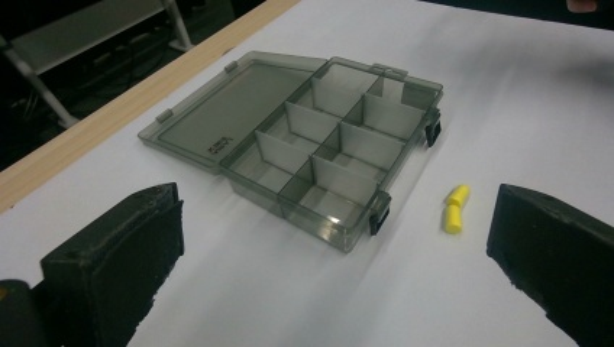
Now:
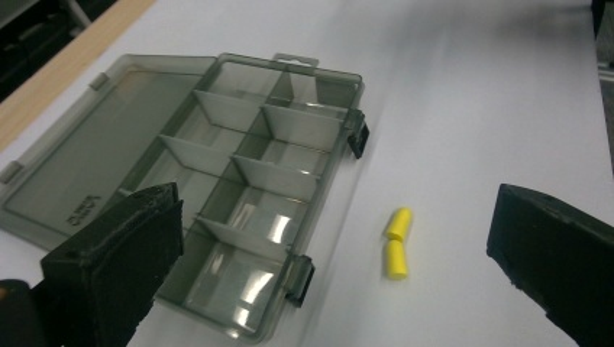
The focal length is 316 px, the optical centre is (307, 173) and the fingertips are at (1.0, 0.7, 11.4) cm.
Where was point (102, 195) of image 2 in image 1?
[234, 138]
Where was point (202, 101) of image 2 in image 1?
[314, 87]
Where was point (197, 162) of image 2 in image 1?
[304, 128]
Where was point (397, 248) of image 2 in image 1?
[455, 210]
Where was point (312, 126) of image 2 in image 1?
[398, 116]
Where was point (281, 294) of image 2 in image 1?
[369, 213]
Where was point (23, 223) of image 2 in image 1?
[173, 148]
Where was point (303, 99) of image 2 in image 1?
[390, 99]
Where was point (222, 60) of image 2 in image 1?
[332, 61]
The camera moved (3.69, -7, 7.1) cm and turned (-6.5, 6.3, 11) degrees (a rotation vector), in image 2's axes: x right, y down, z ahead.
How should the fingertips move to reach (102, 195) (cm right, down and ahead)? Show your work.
In image 1: (234, 138)
Lens distortion: small
Corrected for the turn = (234, 138) rotated by (6.5, -6.3, -11) degrees = (186, 118)
Disparity in x = 186 - 102 = 84 px
Pixels from centre = 186 - 307 = -121 px
Depth = (focal length · move right - pixels from centre · move ahead) / disparity = (316 · 3.69 - (-121) · 7.1) / 84 = (1166.04 - (-859.1)) / 84 = 2025.14 / 84 = 24.1 cm
Right of the camera ≈ -15.8 cm
Down from the camera ≈ 1.7 cm
From the fingertips = (right, down, depth) - fingertips = (-15.8, 1.7, 24.1) - (1.0, 0.7, 11.4) = (-16.8, 1.0, 12.7) cm
If I closed now, would that point be between the fingertips? no
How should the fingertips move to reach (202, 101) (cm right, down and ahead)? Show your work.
In image 1: (314, 87)
Lens distortion: small
Corrected for the turn = (314, 87) rotated by (6.5, -6.3, -11) degrees = (258, 50)
Disparity in x = 258 - 202 = 56 px
Pixels from centre = 258 - 307 = -49 px
Depth = (focal length · move right - pixels from centre · move ahead) / disparity = (316 · 3.69 - (-49) · 7.1) / 56 = (1166.04 - (-347.9)) / 56 = 1513.94 / 56 = 27.0 cm
Right of the camera = (x - centre x) · depth / focal length = (202 - 307) · 27.0 / 316 = -9.0 cm
Down from the camera = (y - centre y) · depth / focal length = (101 - 173) · 27.0 / 316 = -6.2 cm
From the fingertips = (right, down, depth) - fingertips = (-9.0, -6.2, 27.0) - (1.0, 0.7, 11.4) = (-10.0, -6.9, 15.6) cm
If I closed now, would that point be between the fingertips? no
